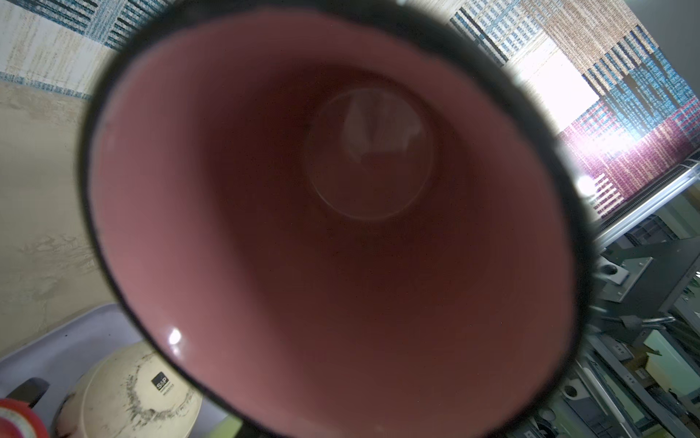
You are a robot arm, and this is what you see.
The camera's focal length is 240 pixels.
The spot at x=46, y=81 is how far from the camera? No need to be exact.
47 cm

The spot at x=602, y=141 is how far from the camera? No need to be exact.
57 cm

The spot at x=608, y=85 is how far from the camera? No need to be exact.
55 cm

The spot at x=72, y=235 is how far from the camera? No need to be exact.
32 cm

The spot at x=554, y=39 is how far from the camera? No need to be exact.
55 cm

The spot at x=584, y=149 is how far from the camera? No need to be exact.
58 cm

